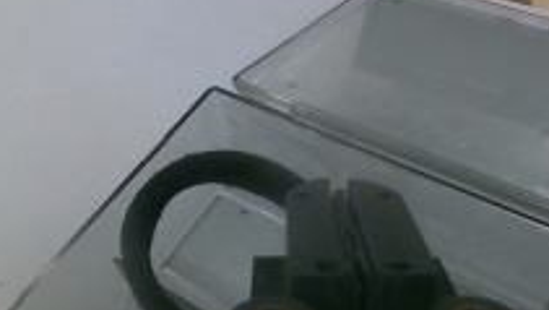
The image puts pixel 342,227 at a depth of 9.1 centimetres.
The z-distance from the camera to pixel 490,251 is 16.4 centimetres.
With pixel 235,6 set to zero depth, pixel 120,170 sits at -5.4 centimetres.
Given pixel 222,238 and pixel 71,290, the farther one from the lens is pixel 222,238.
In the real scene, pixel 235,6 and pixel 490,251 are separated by 17.5 centimetres, point to point.
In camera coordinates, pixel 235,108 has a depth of 18.8 centimetres.
